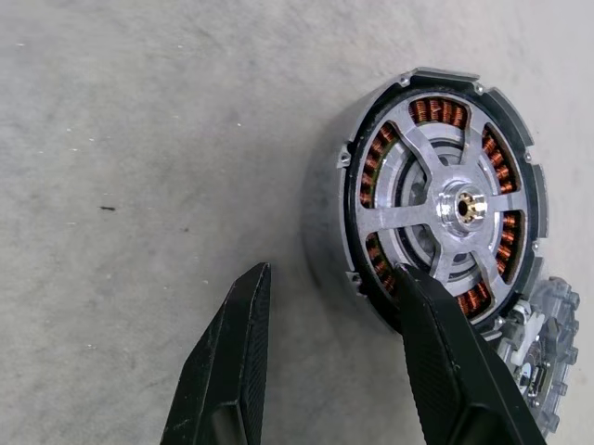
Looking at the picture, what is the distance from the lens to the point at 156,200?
9.3cm

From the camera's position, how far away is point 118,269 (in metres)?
0.089

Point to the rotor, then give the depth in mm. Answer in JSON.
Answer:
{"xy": [445, 205], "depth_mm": 101}

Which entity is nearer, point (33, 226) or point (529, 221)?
point (33, 226)

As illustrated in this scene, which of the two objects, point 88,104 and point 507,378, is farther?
point 88,104

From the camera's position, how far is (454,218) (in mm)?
101

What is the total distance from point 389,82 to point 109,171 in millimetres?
77

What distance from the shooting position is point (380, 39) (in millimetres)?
136

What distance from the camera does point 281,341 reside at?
0.106m

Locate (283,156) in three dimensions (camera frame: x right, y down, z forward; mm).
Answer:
(-2, -20, 111)

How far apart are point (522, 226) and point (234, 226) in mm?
92

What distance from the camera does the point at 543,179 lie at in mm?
120

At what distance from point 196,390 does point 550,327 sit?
147 mm

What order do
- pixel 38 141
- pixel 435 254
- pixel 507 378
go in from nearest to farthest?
pixel 507 378 → pixel 38 141 → pixel 435 254

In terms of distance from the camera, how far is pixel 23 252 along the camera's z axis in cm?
8.1

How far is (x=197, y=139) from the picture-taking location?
0.099 meters

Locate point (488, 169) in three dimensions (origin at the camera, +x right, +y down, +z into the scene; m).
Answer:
(0.061, -0.017, 0.111)

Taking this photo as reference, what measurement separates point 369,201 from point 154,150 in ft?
0.193
